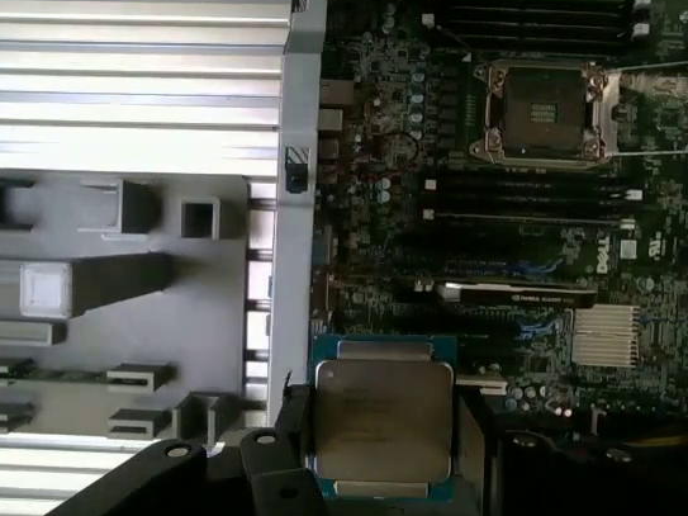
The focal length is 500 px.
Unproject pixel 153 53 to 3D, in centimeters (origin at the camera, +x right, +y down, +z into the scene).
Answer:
(-14.8, -15.9, 38.6)

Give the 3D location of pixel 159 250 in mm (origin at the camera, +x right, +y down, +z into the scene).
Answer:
(-143, -6, 387)

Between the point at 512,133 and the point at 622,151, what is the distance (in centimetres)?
8.2

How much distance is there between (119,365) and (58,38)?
26.1 centimetres

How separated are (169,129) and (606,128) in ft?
1.065

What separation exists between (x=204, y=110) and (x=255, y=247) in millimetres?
113

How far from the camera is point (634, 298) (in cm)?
36.6

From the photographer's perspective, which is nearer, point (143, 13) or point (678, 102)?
point (678, 102)

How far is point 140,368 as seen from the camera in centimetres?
38.0

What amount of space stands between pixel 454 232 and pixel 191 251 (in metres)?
0.199

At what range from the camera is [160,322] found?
0.390 metres

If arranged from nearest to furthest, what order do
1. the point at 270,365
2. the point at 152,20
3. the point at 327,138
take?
the point at 270,365 < the point at 327,138 < the point at 152,20

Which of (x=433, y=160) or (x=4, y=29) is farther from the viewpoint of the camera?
(x=4, y=29)

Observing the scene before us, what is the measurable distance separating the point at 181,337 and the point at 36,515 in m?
0.195

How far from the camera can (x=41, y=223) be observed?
15.30 inches

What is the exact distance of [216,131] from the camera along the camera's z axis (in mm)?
387

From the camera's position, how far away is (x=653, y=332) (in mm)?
366

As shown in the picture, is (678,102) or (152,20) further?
(152,20)

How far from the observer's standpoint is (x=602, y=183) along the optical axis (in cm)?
35.9

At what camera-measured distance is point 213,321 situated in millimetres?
389

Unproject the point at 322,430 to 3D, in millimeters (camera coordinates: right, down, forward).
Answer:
(-7, 54, 158)

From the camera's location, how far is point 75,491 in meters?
0.407

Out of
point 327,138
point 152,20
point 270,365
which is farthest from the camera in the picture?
point 152,20
